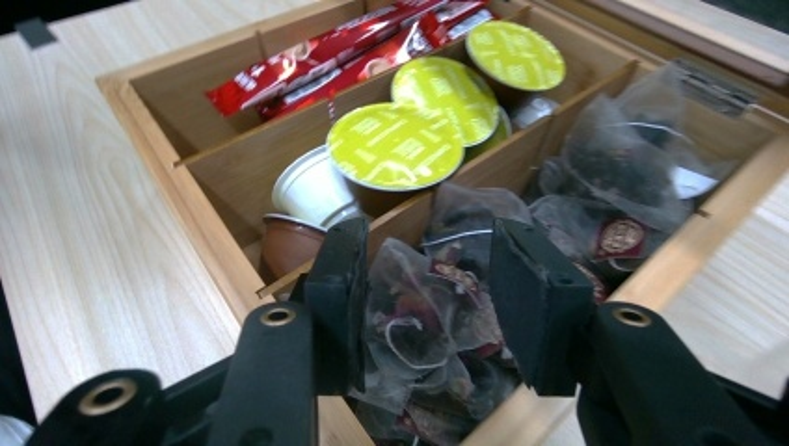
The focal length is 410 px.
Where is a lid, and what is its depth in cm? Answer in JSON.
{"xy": [393, 142], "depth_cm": 15.5}
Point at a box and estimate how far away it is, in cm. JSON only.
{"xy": [218, 158], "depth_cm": 16.4}
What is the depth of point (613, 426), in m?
0.06
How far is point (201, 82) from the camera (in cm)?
20.8
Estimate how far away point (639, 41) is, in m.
0.20
